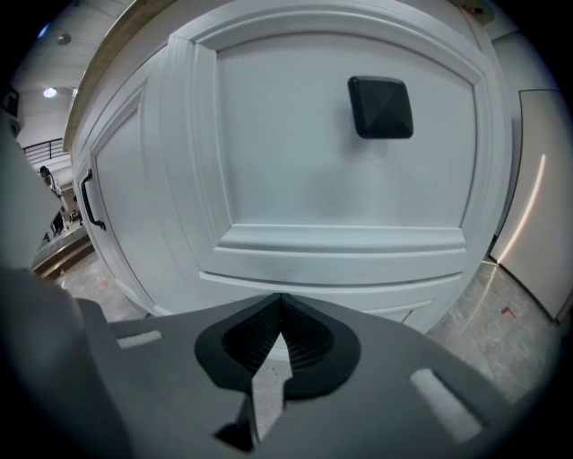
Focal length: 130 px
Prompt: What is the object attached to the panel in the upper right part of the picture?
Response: It is a dark, square knob.

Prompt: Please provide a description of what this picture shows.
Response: The picture shows a wide-angle, close view of white panelled cabinetry with dark hardware, with part of a grey gripper in the foreground and a grey floor below.

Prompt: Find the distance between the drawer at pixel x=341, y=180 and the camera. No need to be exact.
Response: I'd estimate 8 cm.

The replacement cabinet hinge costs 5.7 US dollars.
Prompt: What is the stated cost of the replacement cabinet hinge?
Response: The replacement cabinet hinge costs 5.7 US dollars.

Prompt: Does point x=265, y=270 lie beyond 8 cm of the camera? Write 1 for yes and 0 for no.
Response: 1

